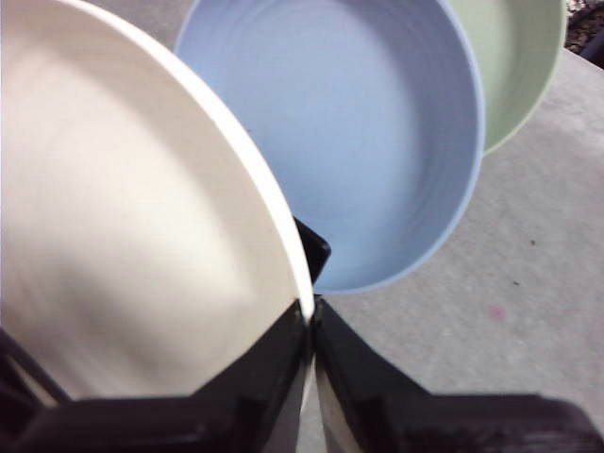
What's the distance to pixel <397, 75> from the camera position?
Pixel <397, 75> sits 23 centimeters from the camera.
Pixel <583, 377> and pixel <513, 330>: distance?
The direct distance between pixel <583, 377> and pixel <513, 330> works out to 6 centimeters.
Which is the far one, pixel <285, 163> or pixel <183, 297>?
Between pixel <285, 163> and pixel <183, 297>, the greater distance from the camera belongs to pixel <285, 163>.
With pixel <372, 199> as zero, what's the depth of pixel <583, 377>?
How much farther pixel <583, 377> is than pixel <372, 199> from the camera: 6 centimeters.
